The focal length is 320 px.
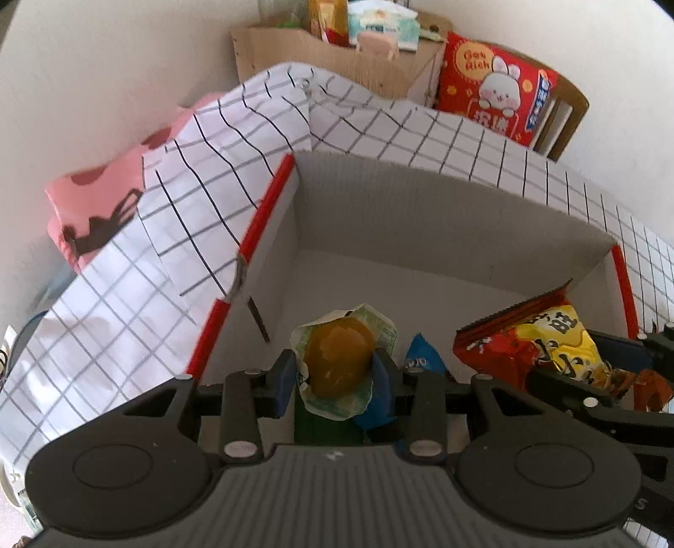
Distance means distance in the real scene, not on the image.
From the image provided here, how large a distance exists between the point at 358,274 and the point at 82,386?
0.27 metres

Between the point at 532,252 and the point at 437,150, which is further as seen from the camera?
the point at 437,150

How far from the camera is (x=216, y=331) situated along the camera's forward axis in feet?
0.47

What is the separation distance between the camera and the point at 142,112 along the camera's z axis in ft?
1.23

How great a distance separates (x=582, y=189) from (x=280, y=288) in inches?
18.61

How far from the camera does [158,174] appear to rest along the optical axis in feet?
1.02

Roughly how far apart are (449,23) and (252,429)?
1077 millimetres

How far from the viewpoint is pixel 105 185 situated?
0.33 meters

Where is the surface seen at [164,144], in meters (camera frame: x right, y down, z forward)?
(-0.244, -0.198, 0.376)

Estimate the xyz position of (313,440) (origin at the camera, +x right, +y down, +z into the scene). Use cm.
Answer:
(-1.4, 10.9, 19.8)

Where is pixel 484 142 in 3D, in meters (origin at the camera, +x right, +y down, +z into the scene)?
(0.222, -0.207, 0.398)

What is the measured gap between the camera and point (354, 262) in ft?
0.93

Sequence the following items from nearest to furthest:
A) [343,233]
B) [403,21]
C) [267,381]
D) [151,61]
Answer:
[267,381] → [343,233] → [151,61] → [403,21]

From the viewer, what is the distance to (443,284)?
0.28 metres

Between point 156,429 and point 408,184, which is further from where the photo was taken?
point 408,184

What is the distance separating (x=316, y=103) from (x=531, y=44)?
0.81 meters

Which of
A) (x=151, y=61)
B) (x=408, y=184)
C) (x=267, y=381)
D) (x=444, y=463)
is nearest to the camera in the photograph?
(x=444, y=463)

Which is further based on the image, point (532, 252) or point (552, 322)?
point (532, 252)

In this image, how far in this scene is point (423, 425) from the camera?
0.07 meters

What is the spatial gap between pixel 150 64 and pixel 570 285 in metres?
0.62

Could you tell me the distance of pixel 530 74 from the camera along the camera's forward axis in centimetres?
61.7

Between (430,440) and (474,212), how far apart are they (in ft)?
0.64

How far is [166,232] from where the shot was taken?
278 millimetres
